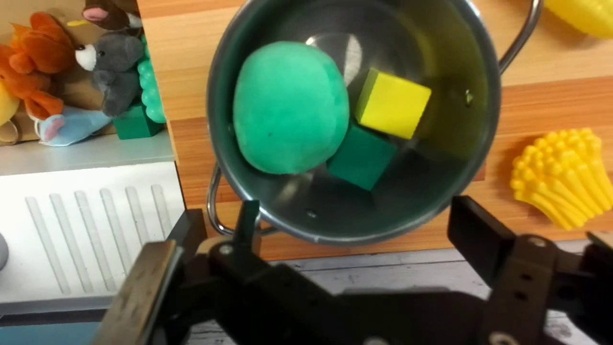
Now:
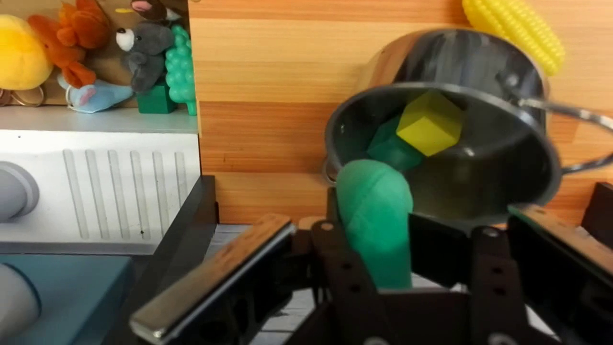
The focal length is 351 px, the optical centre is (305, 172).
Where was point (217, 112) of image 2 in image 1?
[193, 132]
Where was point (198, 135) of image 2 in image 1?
[176, 163]
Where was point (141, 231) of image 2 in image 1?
hidden
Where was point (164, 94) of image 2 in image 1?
[143, 115]
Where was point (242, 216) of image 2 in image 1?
hidden
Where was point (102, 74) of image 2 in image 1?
[75, 99]
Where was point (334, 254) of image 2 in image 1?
on the gripper
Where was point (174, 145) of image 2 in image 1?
[149, 178]
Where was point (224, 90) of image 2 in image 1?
[197, 104]
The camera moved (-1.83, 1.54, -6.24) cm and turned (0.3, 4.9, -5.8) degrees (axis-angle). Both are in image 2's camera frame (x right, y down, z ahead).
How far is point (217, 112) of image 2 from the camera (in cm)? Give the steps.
Same point in image 1: (193, 132)
Lens distortion: small
With the camera's turn undone = (193, 132) rotated by (-0.3, -4.9, 5.8) degrees = (164, 120)
Disparity in x = 164 - 217 = -53 px
Pixels from centre = 164 - 305 = -141 px
Depth = (focal length · move right - pixels from centre · move ahead) / disparity = (351 · (-1.83) - (-141) · (-6.24)) / (-53) = (-642.33 - 879.84) / (-53) = -1522.17 / (-53) = 28.7 cm
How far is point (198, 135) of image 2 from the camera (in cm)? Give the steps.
Same point in image 1: (176, 163)
Lens distortion: small
With the camera's turn undone = (176, 163) rotated by (-0.3, -4.9, 5.8) degrees = (142, 150)
Disparity in x = 142 - 198 = -56 px
Pixels from centre = 142 - 305 = -163 px
Depth = (focal length · move right - pixels from centre · move ahead) / disparity = (351 · (-1.83) - (-163) · (-6.24)) / (-56) = (-642.33 - 1017.12) / (-56) = -1659.45 / (-56) = 29.6 cm
